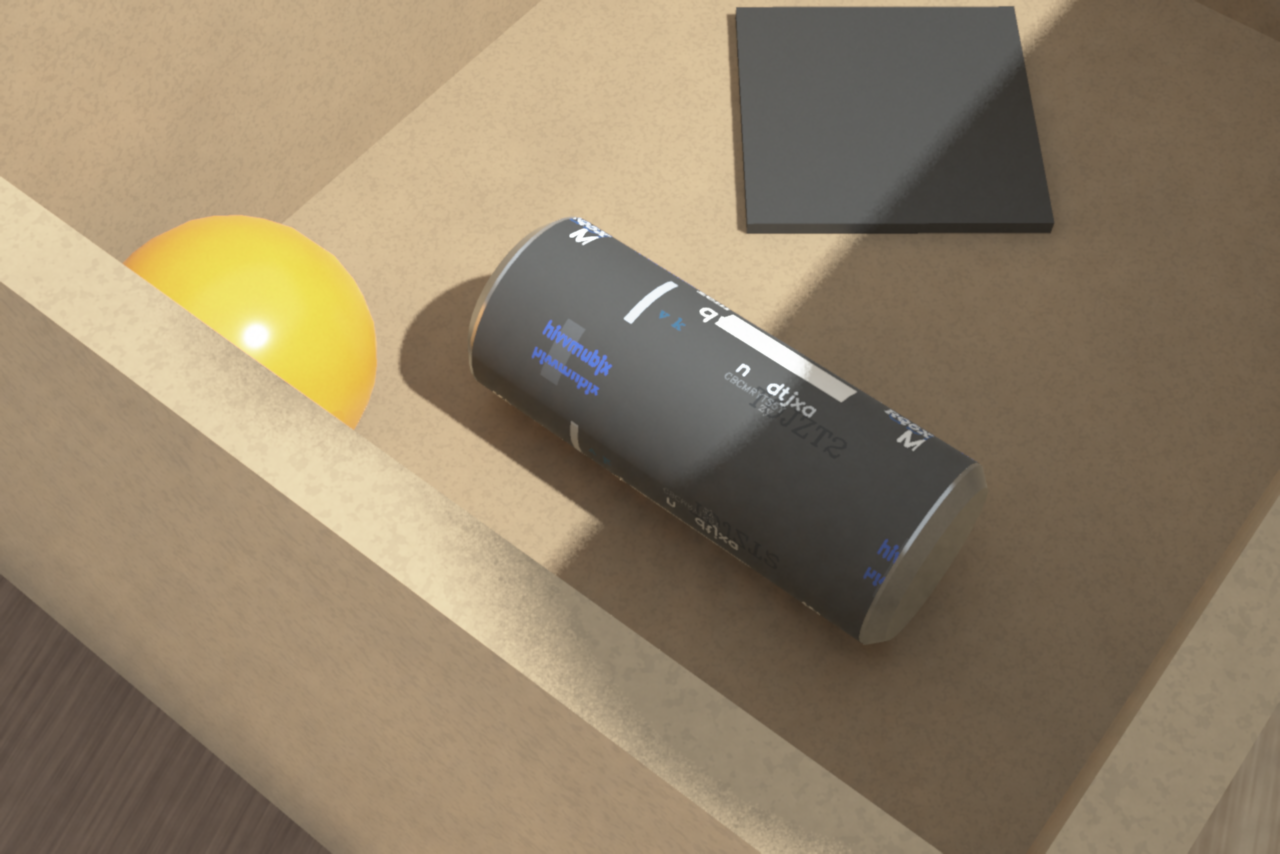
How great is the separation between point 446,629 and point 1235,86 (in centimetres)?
42.0

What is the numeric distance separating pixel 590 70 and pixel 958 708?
0.241m

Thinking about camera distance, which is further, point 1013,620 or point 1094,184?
point 1094,184

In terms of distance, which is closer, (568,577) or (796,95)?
(568,577)

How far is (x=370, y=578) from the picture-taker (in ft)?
0.598

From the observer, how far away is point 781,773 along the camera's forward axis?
6.44 inches

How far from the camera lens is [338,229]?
480 mm

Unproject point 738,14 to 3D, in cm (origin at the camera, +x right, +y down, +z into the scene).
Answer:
(3.3, -13.6, 52.2)

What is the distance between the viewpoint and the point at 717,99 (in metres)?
0.508

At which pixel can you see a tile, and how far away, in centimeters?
(888,122), 49.7 centimeters

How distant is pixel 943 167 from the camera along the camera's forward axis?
1.597 feet

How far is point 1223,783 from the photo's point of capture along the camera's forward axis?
163 millimetres

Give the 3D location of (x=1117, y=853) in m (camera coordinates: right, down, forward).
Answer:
(0.048, 0.043, 0.159)

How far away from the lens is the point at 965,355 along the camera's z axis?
1.494ft

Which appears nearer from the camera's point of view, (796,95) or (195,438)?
(195,438)

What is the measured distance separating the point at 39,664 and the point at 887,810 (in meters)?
0.218

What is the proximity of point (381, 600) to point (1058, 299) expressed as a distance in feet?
1.065

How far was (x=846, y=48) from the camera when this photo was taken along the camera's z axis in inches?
20.22
